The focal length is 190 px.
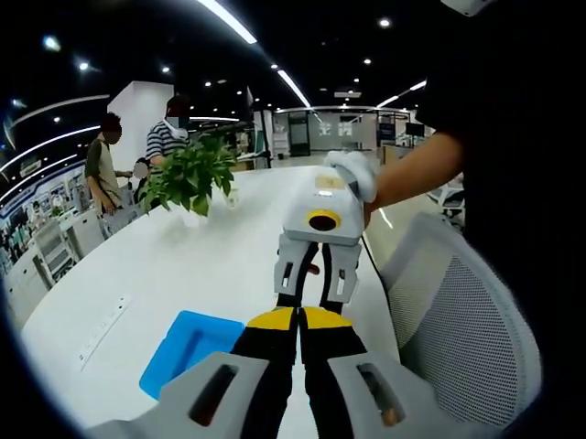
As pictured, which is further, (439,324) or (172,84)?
(172,84)

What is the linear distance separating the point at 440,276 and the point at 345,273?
0.663 feet

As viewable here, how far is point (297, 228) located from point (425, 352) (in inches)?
10.78

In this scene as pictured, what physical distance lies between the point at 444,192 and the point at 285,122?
16.980 ft

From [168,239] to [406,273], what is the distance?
755 millimetres

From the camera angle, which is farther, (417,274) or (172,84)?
(172,84)

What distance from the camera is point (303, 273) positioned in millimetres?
192

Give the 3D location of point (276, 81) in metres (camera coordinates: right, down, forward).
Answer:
(-0.487, -3.383, 3.820)

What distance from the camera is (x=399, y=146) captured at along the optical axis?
475.0 cm

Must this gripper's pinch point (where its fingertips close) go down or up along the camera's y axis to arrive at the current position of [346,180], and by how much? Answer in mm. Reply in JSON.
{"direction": "up", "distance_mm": 93}

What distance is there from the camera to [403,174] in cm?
24.5

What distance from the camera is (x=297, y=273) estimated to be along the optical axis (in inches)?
7.31

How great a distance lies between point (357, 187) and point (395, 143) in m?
6.416

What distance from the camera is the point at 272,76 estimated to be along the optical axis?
11.432 feet

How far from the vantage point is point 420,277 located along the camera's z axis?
292 millimetres

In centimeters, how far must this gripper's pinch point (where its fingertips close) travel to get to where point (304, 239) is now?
8.7

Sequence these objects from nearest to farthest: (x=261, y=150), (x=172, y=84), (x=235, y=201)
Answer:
(x=235, y=201), (x=261, y=150), (x=172, y=84)

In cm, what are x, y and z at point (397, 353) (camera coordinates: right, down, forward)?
(15.3, 20.2, 21.3)

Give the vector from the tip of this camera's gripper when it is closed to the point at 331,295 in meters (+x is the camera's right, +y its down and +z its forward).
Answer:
(0.029, 0.012, 0.054)

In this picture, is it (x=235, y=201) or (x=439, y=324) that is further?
(x=235, y=201)

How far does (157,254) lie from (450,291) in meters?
0.759

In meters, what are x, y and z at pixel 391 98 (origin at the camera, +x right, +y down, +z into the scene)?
(2.945, -3.819, 4.628)

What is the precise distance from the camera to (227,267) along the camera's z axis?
455mm

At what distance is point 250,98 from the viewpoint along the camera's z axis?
1595 millimetres

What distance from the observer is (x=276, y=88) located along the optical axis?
4.221 metres

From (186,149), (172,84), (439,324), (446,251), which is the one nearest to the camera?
(439,324)

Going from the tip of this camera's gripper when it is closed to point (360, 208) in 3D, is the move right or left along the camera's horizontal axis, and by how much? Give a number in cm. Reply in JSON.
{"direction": "right", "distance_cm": 5.0}
